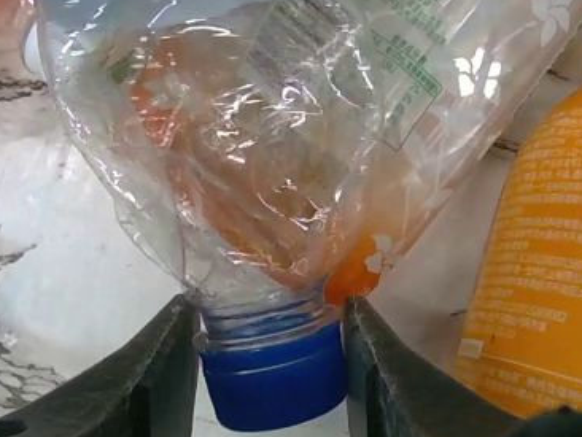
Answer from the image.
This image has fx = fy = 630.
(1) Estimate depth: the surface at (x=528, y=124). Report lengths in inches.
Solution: 7.1 inches.
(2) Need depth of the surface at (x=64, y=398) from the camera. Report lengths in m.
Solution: It's roughly 0.088 metres from the lens.
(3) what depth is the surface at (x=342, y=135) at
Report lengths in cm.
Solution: 13.4 centimetres.
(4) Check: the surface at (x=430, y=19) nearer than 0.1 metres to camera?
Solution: no
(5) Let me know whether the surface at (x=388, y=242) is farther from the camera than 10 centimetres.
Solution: yes
